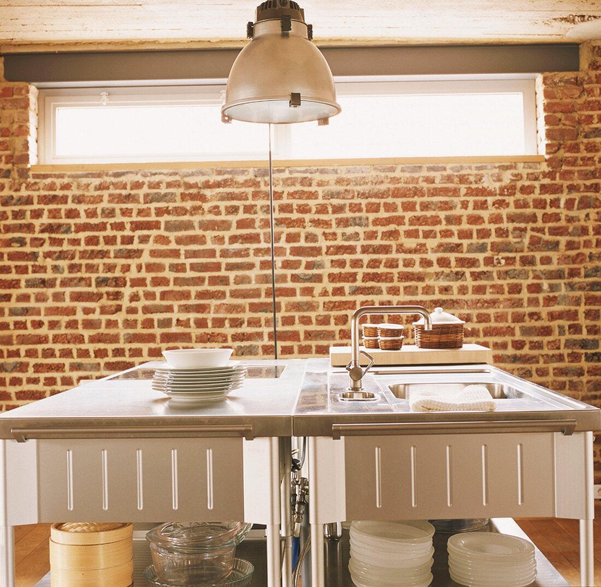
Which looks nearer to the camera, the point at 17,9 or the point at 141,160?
the point at 17,9

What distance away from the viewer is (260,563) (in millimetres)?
2150

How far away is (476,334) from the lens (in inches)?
163

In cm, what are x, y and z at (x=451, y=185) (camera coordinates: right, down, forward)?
(101, -72, 418)

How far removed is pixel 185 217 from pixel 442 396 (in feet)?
8.70

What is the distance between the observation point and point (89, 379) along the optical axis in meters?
4.18

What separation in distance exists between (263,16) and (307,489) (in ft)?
5.48

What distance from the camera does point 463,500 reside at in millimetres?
1699

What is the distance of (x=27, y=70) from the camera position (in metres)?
4.20

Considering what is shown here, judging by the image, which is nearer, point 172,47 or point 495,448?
point 495,448

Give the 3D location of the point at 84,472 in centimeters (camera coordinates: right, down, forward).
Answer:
(-60, 50, 173)

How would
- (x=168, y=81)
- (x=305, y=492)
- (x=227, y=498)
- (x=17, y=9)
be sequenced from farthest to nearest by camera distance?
(x=168, y=81)
(x=17, y=9)
(x=305, y=492)
(x=227, y=498)

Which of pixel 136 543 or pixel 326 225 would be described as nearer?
pixel 136 543

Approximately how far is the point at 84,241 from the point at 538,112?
321 centimetres

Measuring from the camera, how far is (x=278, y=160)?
13.7 feet

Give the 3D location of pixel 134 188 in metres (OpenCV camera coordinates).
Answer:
(-1.12, -0.71, 4.20)

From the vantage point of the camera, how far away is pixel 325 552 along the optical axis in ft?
7.21

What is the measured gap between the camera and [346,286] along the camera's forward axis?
4.18 m

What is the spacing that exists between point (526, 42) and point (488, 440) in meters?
3.39

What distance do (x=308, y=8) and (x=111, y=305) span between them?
225 centimetres

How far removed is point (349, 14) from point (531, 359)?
8.12ft

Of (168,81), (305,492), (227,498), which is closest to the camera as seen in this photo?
(227,498)

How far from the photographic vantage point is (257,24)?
226cm
